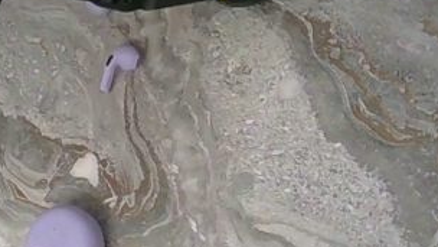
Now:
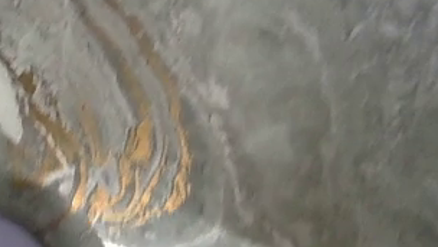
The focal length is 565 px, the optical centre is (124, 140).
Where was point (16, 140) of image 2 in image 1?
[95, 185]
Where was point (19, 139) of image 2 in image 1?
[96, 185]
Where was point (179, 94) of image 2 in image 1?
[161, 168]
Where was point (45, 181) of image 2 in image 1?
[104, 202]
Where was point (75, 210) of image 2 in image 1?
[115, 213]
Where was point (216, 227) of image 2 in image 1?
[169, 217]
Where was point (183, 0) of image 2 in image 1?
[166, 136]
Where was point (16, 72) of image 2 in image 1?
[100, 159]
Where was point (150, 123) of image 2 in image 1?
[149, 178]
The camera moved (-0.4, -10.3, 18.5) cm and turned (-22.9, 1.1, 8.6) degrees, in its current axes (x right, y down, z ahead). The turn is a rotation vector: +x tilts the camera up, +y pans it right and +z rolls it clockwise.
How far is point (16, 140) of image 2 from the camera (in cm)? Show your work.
Same point in image 1: (95, 185)
Lens distortion: small
Without the rotation = (95, 185) rotated by (22.9, -1.1, -8.6) degrees = (72, -41)
Disparity in y = -41 - 140 = -181 px
Pixels from centre = -41 - 140 = -181 px
Depth = (focal length × move down - pixels from centre × move ahead) / disparity = (565 × (-10.3) - (-181) × 18.5) / (-181) = (-5819.5 - (-3348.5)) / (-181) = -2471 / (-181) = 13.7 cm
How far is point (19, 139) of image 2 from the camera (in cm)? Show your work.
Same point in image 1: (96, 185)
Lens distortion: small
Without the rotation = (96, 185) rotated by (22.9, -1.1, -8.6) degrees = (73, -42)
Disparity in y = -42 - 139 = -181 px
Pixels from centre = -42 - 140 = -182 px
Depth = (focal length × move down - pixels from centre × move ahead) / disparity = (565 × (-10.3) - (-182) × 18.5) / (-181) = (-5819.5 - (-3367)) / (-181) = -2452.5 / (-181) = 13.5 cm
